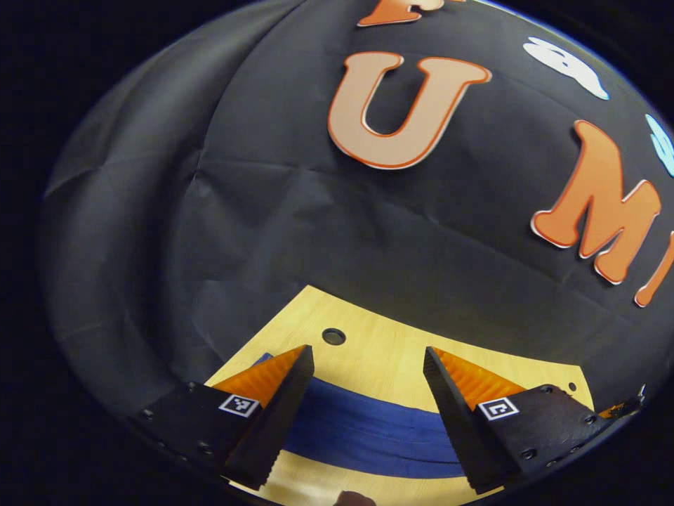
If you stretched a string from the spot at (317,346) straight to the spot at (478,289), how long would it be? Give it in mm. 415 millimetres
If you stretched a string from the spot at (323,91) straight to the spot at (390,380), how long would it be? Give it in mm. 755 millimetres
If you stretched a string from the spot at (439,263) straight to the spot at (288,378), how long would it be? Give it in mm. 456 millimetres
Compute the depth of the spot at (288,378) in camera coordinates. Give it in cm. 10.3 centimetres
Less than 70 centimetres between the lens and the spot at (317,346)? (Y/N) Y
